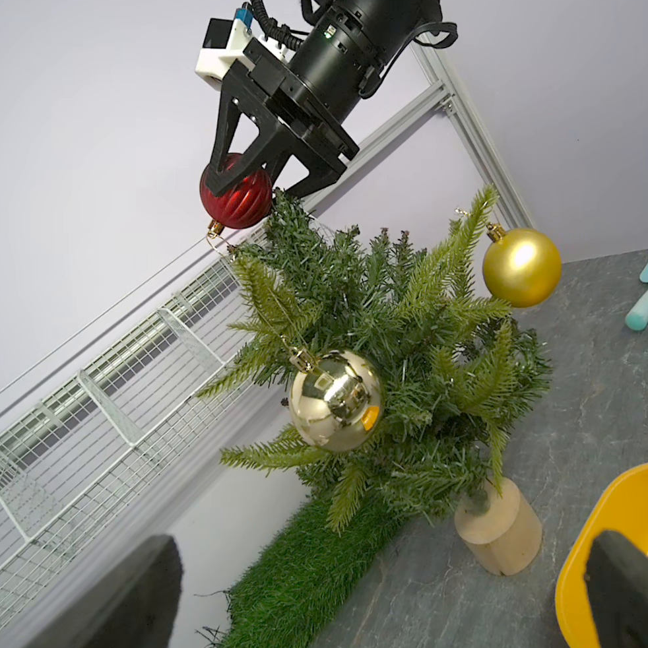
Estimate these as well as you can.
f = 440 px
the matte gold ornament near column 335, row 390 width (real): 54 millimetres
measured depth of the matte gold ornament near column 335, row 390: 254 millimetres
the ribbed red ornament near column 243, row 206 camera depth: 350 millimetres
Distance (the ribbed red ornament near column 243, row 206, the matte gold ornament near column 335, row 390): 173 millimetres
